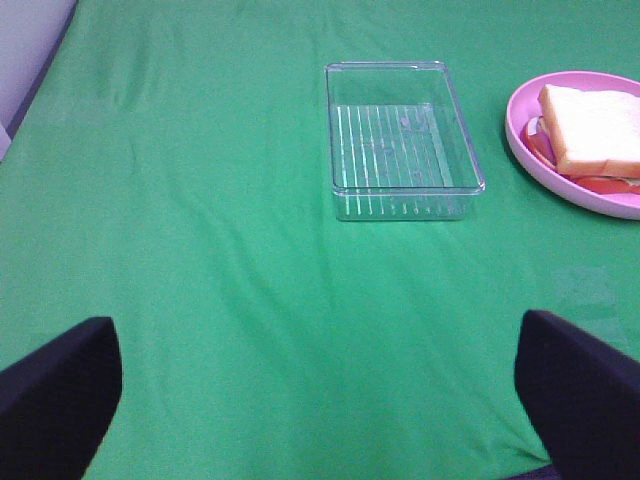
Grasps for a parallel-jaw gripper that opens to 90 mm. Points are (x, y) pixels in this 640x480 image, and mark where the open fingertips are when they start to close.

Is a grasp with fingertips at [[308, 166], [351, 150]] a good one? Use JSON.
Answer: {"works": true}

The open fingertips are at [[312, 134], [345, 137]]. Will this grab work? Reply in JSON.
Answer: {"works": true}

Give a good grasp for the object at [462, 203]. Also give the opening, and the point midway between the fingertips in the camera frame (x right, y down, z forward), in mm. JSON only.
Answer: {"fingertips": [[427, 133], [476, 129]], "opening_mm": 53, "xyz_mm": [141, -91, 521]}

